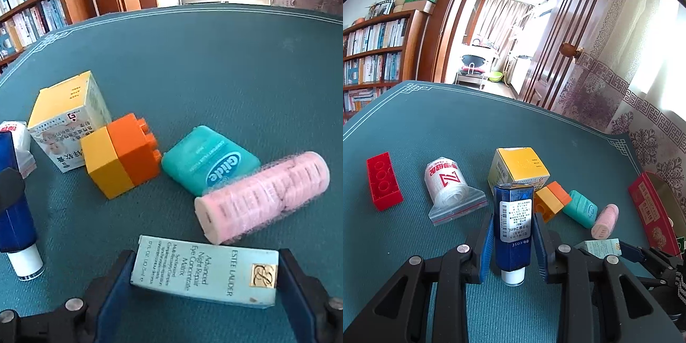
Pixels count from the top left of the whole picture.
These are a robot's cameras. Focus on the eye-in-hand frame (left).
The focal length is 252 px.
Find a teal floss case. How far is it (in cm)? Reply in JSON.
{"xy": [210, 159], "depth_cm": 14.0}
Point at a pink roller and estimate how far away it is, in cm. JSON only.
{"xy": [261, 195], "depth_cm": 10.9}
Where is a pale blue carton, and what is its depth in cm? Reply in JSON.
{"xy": [206, 274], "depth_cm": 10.1}
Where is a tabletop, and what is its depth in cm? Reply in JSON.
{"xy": [291, 74], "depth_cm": 20.5}
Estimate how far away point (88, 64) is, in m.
0.26
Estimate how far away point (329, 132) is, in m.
0.17
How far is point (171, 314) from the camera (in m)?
0.12
